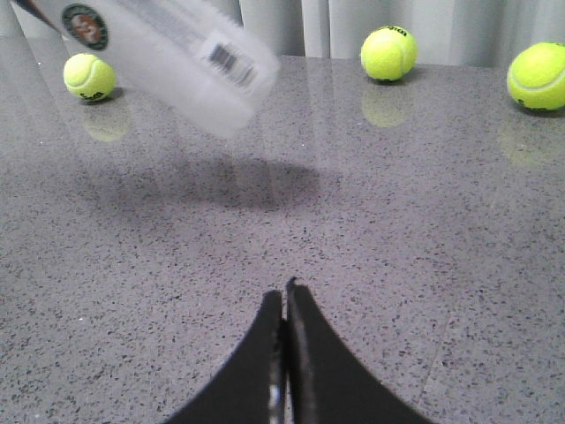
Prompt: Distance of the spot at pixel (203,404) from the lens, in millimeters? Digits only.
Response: 66

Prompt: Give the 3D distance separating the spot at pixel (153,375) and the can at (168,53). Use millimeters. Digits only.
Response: 200

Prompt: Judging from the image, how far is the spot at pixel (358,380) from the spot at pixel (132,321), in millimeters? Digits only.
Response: 242

